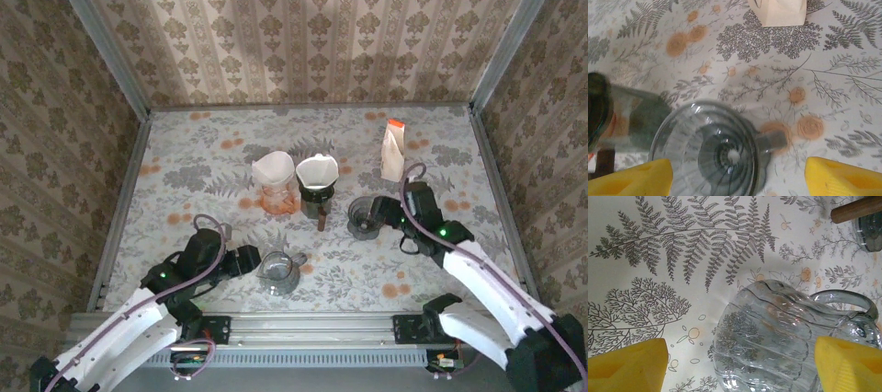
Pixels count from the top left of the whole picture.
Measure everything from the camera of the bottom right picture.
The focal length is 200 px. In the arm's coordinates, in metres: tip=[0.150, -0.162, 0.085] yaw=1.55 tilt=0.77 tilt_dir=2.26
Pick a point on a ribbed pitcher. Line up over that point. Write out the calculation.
Ribbed pitcher: at (777, 339)
Where the gripper would land: (681, 319)
Error right in the image ≈ 0.049 m
Error up in the image ≈ -0.012 m
Image right, in the arm's axes = (cos(yaw), sin(yaw)) = (cos(1.55), sin(1.55)) = (0.021, 1.000)
Image up, in the arm's axes = (-sin(yaw), cos(yaw)) = (-1.000, 0.021)
Move = error right × image right + error up × image up = 0.049 × (0.021, 1.000) + (-0.012) × (-1.000, 0.021) = (0.013, 0.049) m
Target = tip + move = (0.150, -0.162) + (0.013, 0.049) = (0.163, -0.113) m
Distance to move = √(0.013² + 0.049²) = 0.051 m
Already lined up (within 0.02 m)? 0.051 ≥ 0.02, so no
